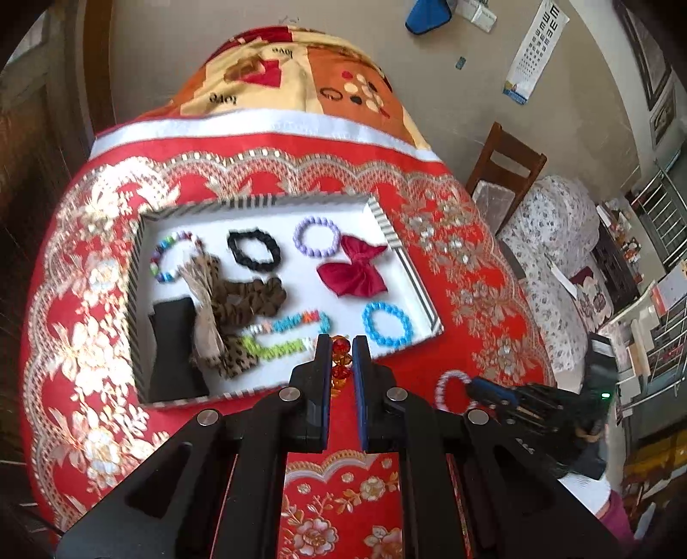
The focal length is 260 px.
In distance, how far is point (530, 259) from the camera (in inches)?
43.45

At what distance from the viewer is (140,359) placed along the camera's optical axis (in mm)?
190

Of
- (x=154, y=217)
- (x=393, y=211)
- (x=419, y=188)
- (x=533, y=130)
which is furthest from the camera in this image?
(x=533, y=130)

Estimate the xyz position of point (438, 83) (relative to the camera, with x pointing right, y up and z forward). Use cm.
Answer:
(31.9, 64.4, 64.0)

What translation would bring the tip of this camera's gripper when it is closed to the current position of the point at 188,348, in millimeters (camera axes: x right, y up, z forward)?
(-133, -24, 70)

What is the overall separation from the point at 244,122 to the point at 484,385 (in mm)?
499

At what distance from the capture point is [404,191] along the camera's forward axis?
46.3 centimetres

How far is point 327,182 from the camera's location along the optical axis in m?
0.406

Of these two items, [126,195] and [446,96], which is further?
[446,96]

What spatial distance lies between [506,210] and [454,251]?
0.843 meters

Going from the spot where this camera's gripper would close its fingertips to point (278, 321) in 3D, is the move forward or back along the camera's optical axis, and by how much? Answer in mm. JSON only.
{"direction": "forward", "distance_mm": 141}

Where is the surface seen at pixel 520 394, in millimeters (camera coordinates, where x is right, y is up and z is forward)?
(197, -122, 221)

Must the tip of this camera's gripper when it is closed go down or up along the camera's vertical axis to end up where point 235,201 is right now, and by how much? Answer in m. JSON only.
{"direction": "up", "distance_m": 0.135}

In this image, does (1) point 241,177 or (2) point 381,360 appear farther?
(1) point 241,177

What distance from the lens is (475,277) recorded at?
42.1 centimetres

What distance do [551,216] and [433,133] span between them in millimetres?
819

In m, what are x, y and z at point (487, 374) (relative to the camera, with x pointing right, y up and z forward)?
(0.214, -0.134, 0.325)

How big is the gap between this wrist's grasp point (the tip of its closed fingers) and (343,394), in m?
0.153

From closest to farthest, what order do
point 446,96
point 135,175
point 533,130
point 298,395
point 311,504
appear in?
point 298,395, point 311,504, point 135,175, point 446,96, point 533,130

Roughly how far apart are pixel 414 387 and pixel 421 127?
0.870 meters

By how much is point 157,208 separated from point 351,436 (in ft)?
1.238

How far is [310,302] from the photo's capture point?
30.0 cm

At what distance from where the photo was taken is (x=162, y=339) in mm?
192

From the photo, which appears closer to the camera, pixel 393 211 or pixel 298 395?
pixel 298 395

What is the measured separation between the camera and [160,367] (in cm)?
17.8

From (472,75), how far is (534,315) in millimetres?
1063

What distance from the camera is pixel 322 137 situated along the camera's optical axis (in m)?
0.410
